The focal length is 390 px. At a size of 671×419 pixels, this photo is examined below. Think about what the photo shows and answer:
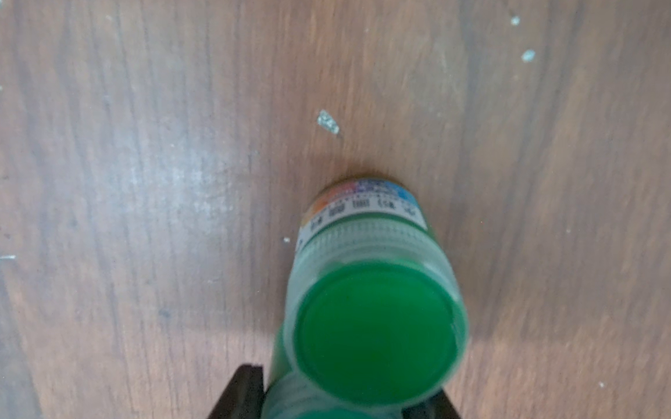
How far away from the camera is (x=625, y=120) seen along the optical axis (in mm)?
90

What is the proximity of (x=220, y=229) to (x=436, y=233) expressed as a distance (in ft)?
0.184

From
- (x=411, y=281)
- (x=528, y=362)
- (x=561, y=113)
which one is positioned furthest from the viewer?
(x=528, y=362)

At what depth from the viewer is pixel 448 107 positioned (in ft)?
0.293

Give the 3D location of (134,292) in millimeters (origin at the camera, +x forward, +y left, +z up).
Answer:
(112, 56, -21)

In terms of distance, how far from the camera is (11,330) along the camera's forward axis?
0.386 feet

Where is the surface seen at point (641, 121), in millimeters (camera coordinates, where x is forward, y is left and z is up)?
(90, -73, 20)

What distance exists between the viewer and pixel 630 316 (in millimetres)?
113

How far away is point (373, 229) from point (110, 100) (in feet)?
0.219

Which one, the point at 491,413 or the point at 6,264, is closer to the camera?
the point at 6,264

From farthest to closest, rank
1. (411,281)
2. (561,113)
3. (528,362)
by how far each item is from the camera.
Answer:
(528,362)
(561,113)
(411,281)

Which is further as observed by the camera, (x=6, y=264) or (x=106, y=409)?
(x=106, y=409)

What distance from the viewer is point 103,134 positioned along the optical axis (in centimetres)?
9.3

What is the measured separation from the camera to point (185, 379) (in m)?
0.124

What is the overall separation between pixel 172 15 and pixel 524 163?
88 mm

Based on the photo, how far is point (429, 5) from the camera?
80 mm

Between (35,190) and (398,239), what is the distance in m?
0.091

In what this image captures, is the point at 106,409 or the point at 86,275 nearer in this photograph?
the point at 86,275

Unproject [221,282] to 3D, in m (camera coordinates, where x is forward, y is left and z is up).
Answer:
(0.110, 0.031, -0.018)

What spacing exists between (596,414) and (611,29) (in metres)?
0.109

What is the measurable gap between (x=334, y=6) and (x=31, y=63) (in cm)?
6.9

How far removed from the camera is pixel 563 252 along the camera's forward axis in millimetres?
105

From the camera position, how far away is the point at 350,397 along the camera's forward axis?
2.96 inches
